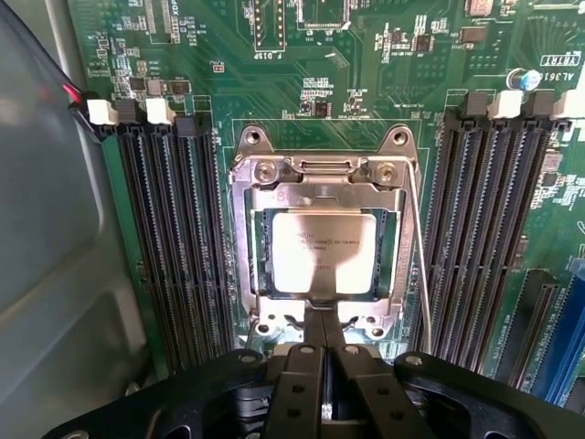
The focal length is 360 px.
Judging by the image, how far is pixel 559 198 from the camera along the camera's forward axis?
143 millimetres

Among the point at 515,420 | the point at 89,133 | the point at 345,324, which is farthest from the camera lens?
the point at 345,324

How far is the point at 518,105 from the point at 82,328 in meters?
0.177

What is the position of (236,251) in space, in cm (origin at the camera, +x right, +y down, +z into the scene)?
(-2.5, 1.3, 16.1)

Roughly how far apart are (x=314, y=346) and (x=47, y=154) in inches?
4.33

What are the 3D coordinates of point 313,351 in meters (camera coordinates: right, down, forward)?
(0.006, 0.039, 0.110)

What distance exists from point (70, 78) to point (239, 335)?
133mm

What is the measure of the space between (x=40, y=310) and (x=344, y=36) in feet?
0.455

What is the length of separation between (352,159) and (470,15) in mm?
60

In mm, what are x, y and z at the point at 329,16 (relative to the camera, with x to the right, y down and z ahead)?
(13, -70, 121)

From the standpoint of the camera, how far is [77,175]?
0.446 ft

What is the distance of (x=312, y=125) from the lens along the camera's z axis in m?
0.137

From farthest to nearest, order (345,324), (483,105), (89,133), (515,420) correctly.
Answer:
1. (345,324)
2. (89,133)
3. (483,105)
4. (515,420)

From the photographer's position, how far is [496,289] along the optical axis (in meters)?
0.159

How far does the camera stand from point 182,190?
0.149 meters

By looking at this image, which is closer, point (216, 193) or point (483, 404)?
point (483, 404)

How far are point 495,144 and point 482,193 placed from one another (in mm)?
20

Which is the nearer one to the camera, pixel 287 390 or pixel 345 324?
pixel 287 390

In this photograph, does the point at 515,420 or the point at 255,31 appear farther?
the point at 255,31

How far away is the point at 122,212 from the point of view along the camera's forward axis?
0.514 ft

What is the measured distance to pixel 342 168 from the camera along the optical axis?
0.137 meters

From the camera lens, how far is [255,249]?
15.7 centimetres

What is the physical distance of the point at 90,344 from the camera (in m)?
0.148
